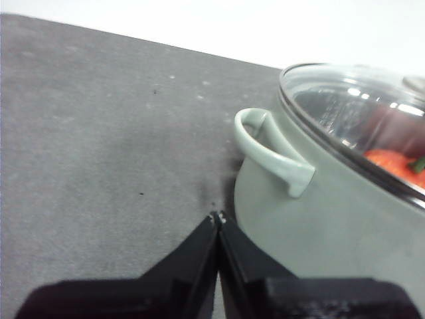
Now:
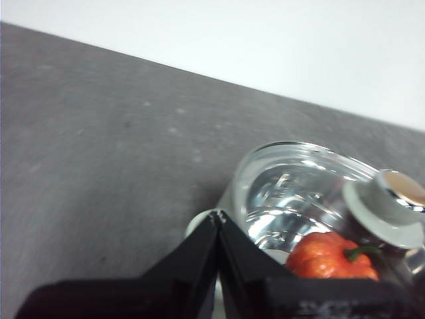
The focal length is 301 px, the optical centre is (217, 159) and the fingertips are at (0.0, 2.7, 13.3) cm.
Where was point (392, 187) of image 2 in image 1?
out of view
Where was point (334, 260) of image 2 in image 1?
[397, 168]
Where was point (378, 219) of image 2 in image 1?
out of view
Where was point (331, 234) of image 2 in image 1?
[388, 150]
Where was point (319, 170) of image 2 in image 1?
[363, 99]
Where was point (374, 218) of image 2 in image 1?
out of view
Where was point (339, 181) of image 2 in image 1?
[385, 111]
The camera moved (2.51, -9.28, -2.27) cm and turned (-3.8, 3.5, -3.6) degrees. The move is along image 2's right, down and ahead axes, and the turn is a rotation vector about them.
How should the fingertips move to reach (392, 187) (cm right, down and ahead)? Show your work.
In image 1: out of view, so can't triangulate
Estimated depth ≈ 22.7 cm
Right of the camera = (x - centre x) × depth / focal length = (392 - 217) × 22.7 / 301 = 13.2 cm
Down from the camera = (y - centre y) × depth / focal length = (187 - 159) × 22.7 / 301 = 2.1 cm
Offset = (right, down, depth) - fingertips = (13.2, 2.1, 22.7) - (0.0, 2.7, 13.3) = (13.2, -0.6, 9.4) cm
Between the fingers? no
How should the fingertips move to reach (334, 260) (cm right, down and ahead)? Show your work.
In image 1: (397, 168)
Lens distortion: small
With the camera's turn undone = (397, 168) rotated by (3.8, -3.5, 3.6) degrees = (372, 158)
Disparity in y = 158 - 260 = -102 px
Pixels from centre = 158 - 159 = -1 px
Depth = (focal length × move down - pixels from centre × move ahead) / disparity = (301 × (-9.28) - (-1) × (-2.27)) / (-102) = (-2793.28 - 2.27) / (-102) = -2795.55 / (-102) = 27.4 cm
Right of the camera = (x - centre x) × depth / focal length = (334 - 217) × 27.4 / 301 = 10.7 cm
Down from the camera = (y - centre y) × depth / focal length = (260 - 159) × 27.4 / 301 = 9.2 cm
Offset = (right, down, depth) - fingertips = (10.7, 9.2, 27.4) - (0.0, 2.7, 13.3) = (10.7, 6.5, 14.1) cm
Between the fingers? no
